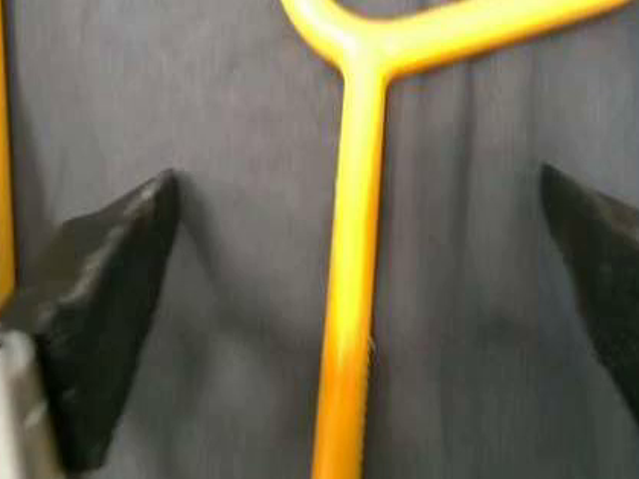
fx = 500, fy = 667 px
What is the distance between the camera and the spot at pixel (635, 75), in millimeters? 140 mm
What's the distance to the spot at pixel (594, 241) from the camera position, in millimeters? 109 mm
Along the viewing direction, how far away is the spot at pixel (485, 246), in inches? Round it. 6 in
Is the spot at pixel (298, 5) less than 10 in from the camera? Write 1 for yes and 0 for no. 1
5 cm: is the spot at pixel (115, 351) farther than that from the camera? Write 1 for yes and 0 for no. 1
